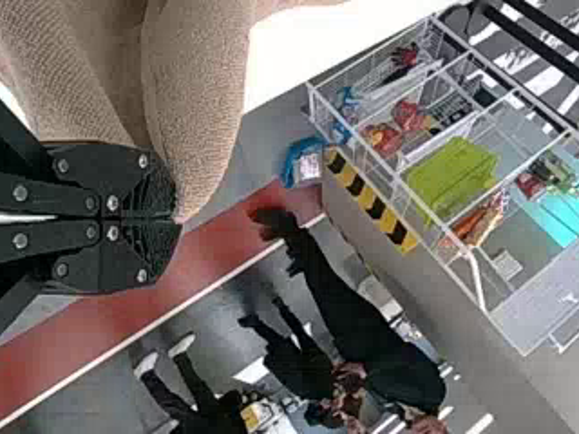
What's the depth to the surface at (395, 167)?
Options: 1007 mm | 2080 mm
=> 2080 mm
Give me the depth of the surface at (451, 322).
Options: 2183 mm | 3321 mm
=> 2183 mm
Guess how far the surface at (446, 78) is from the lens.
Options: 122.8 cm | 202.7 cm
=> 202.7 cm
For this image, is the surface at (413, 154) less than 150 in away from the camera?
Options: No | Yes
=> Yes
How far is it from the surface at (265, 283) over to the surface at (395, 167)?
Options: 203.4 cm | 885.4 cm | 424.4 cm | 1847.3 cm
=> 203.4 cm
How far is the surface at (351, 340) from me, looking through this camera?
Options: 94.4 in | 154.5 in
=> 94.4 in
